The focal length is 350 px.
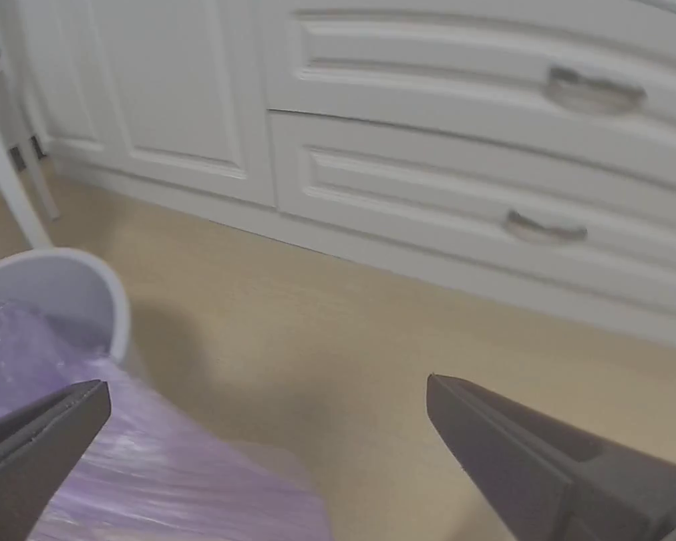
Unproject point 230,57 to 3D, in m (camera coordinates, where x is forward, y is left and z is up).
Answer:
(0.404, 0.141, 0.294)

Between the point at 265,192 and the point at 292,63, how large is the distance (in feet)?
0.747

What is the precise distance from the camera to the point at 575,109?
32.2 cm

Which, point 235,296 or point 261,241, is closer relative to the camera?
point 235,296

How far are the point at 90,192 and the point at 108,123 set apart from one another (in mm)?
279

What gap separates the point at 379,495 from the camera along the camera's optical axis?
360 millimetres

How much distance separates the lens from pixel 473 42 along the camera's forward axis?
311 mm

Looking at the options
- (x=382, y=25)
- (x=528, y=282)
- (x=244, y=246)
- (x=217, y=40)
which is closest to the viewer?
(x=382, y=25)

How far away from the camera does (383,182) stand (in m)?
0.475

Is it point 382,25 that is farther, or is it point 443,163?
point 443,163

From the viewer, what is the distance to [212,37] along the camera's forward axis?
1.275ft

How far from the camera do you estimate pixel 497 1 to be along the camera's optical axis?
0.275m

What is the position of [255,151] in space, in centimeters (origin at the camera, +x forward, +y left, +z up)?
(50.6, 12.5, 18.5)

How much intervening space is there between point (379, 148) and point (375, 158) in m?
0.017

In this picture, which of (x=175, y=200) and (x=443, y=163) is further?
(x=175, y=200)

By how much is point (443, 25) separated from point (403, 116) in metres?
0.116

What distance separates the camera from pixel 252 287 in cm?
56.3

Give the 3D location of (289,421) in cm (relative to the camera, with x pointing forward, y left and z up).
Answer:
(41.4, 5.3, -18.6)

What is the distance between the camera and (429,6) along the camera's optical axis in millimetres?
297

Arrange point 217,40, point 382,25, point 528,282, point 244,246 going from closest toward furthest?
point 382,25 < point 217,40 < point 528,282 < point 244,246

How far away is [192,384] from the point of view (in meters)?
0.432

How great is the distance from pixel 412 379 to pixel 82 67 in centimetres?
80.9

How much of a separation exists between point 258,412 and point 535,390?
0.369m
